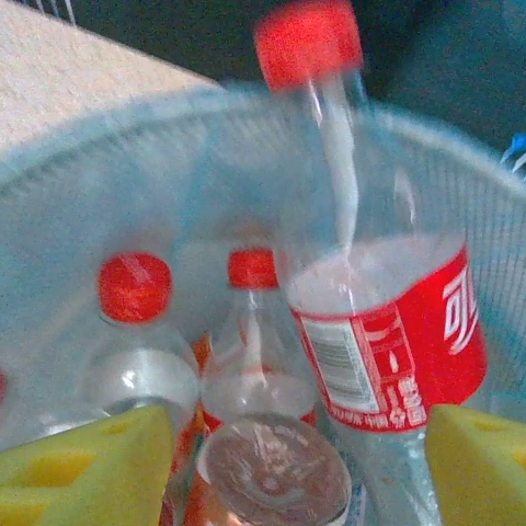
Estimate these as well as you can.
Measured left/right from the fingertips, the red label @ column 403, row 356 sits 32 mm to the right.
The camera depth at the red label @ column 403, row 356 is 131 mm.
Measured from the camera, the red cap @ column 135, row 284 is 179 mm away.
The side-to-side move that centers the gripper on the red cap @ column 135, row 284 is 67 mm to the left.
